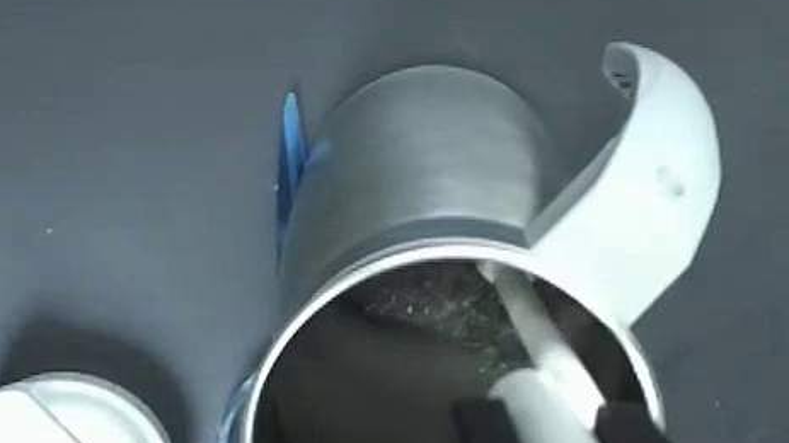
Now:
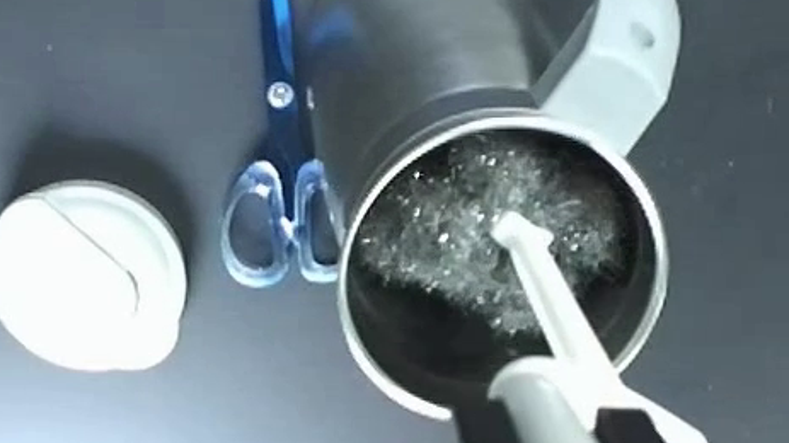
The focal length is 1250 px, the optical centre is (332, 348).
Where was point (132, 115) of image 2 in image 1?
[132, 308]
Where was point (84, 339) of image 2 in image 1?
out of view
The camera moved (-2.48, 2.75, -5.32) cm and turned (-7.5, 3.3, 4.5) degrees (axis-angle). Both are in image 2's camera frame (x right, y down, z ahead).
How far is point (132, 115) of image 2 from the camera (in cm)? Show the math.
In image 1: (132, 308)
Lens distortion: small
Corrected for the turn = (132, 308) rotated by (7.5, -3.3, -4.5) degrees = (45, 161)
Parallax in x = 45 − 132 = -87 px
Pixels from centre = 45 − 332 = -287 px
Depth = (focal length × move right − pixels from centre × move ahead) / parallax = (1250 × (-2.48) − (-287) × (-5.32)) / (-87) = (-3100 − 1526.84) / (-87) = -4626.84 / (-87) = 53.2 cm
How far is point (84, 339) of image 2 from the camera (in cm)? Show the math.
In image 1: out of view, so can't triangulate
Depth by eye ≈ 56.4 cm
